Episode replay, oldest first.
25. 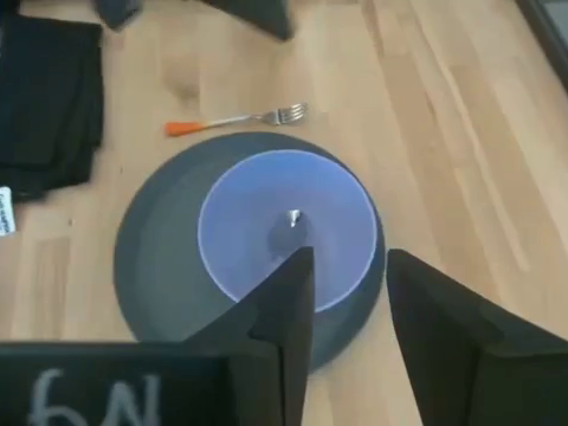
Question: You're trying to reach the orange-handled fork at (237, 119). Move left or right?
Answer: left

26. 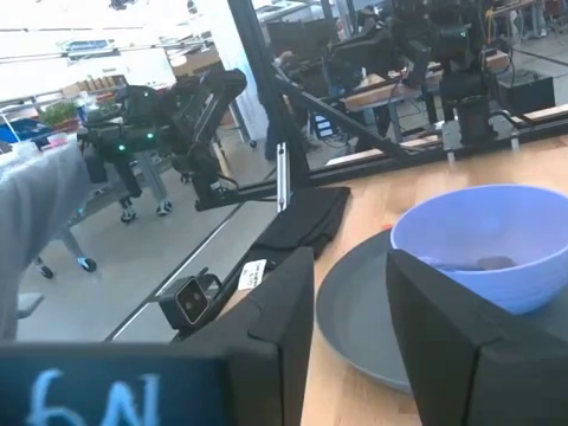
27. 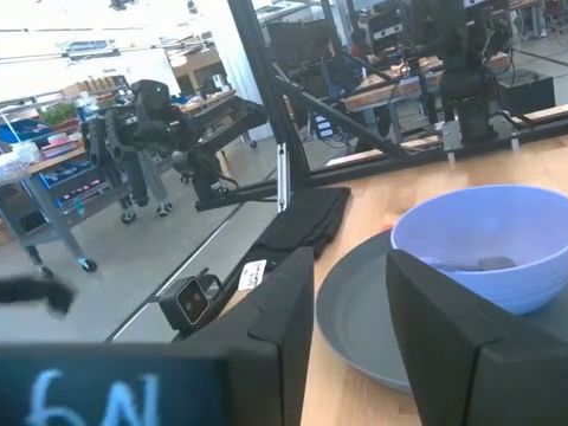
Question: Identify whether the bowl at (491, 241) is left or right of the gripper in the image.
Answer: right

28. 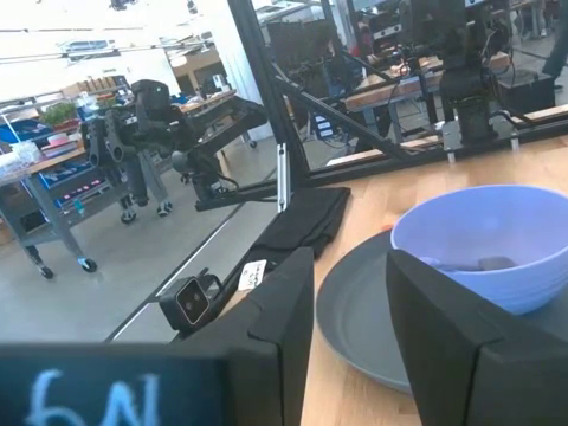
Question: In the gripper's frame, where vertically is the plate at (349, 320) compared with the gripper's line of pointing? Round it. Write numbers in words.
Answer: down: eighteen centimetres

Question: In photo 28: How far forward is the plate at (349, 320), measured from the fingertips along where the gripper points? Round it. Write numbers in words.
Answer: twenty-three centimetres

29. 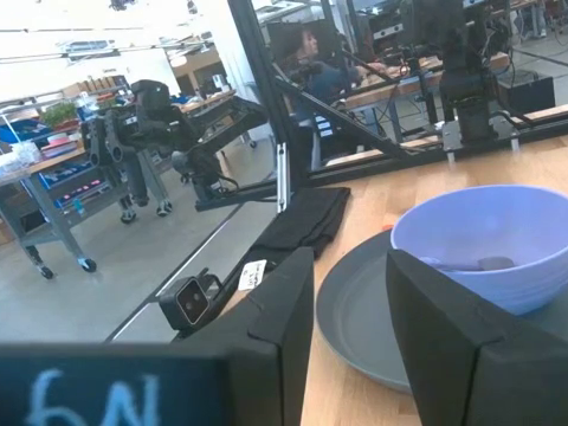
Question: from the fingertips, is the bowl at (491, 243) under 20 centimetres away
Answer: no

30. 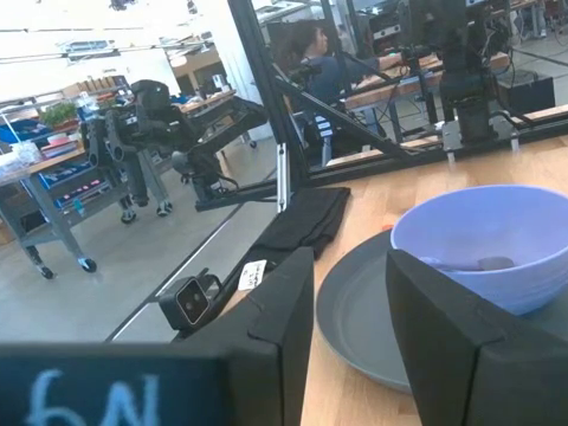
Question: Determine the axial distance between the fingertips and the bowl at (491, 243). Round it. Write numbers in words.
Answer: twenty-five centimetres

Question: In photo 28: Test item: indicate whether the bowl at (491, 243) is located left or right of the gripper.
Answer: right

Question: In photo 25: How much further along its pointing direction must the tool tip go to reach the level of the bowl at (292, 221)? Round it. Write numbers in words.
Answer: twenty-seven centimetres

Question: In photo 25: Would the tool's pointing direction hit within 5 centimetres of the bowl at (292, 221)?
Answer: no

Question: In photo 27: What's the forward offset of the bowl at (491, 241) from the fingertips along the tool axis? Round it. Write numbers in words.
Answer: twenty-five centimetres

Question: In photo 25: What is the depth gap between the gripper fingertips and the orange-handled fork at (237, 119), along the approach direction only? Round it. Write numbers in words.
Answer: thirty-eight centimetres

